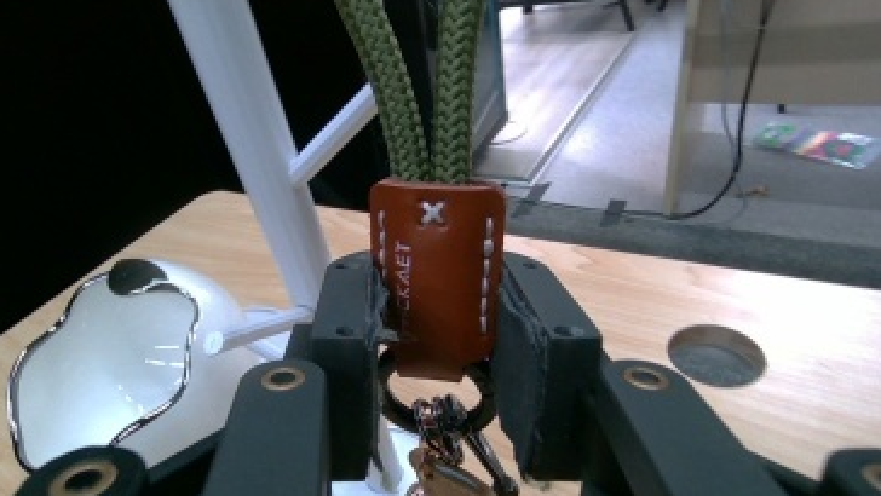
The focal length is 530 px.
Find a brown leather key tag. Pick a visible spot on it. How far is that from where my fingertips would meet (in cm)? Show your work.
Where the fingertips would meet: at (432, 298), depth ≈ 11.2 cm
Brown leather key tag: at (436, 221), depth ≈ 8.3 cm
Forward = object depth − fingertip depth = 8.3 − 11.2 = -2.9 cm
Right of the fingertips ≈ -0.2 cm
Down from the fingertips ≈ -1.4 cm
Distance = √(forward² + right² + down²) = √((-2.9)² + (-0.2)² + (-1.4)²) = 3.2 cm
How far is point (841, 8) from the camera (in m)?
1.007
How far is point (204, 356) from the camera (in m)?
0.254
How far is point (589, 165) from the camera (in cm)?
170.9
